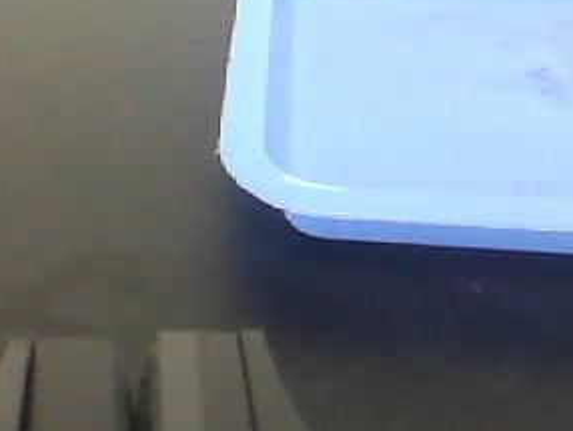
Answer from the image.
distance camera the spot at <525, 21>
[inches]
17.7
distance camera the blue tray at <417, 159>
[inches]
14.5
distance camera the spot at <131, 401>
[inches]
4.2
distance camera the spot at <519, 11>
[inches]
17.9
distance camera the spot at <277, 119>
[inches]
14.9
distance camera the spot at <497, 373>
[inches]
11.7
